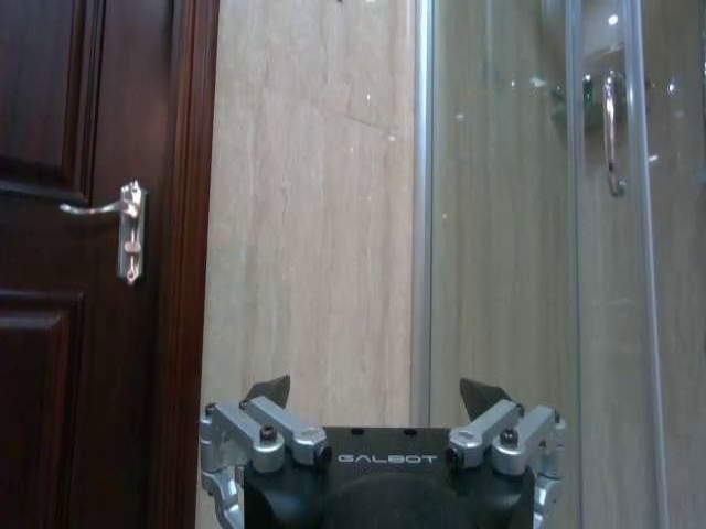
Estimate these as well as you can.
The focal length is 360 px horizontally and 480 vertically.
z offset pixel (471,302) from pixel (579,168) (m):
0.166
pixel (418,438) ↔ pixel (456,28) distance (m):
0.949
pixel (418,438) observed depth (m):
0.133
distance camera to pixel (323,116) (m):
0.785
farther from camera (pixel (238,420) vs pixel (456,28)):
pixel (456,28)
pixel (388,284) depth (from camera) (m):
0.847
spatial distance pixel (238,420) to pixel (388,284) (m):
0.713
